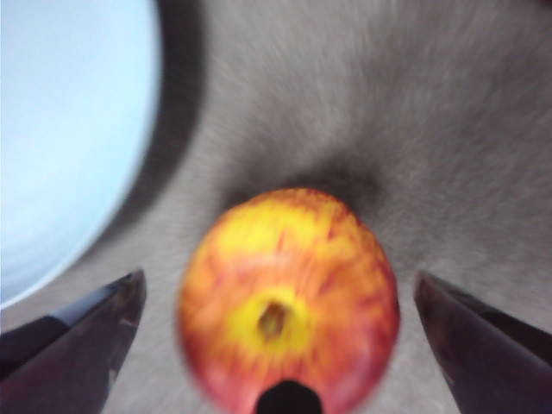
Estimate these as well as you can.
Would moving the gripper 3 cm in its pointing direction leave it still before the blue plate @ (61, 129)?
Yes.
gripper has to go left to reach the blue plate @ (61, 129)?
Yes.
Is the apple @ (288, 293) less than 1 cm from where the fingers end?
No.
